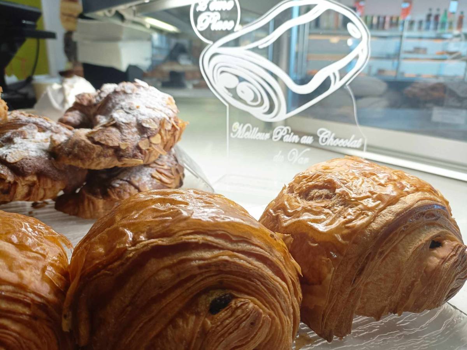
**Tell me the distance between the camera and the croissant at (120, 186).
(A) 51.7 cm (B) 33.7 cm**
A

**how far is the point at (106, 184) from the croissant at (120, 186) in real life**
1.5 cm.

**Roughly how far is the point at (16, 153) from the point at (272, 9) in the actual scene?
(A) 28.8 cm (B) 53.5 cm**
A

**Depth to the point at (272, 9), please.
(A) 103.5 cm (B) 29.5 cm (C) 55.2 cm (D) 15.7 cm**
C

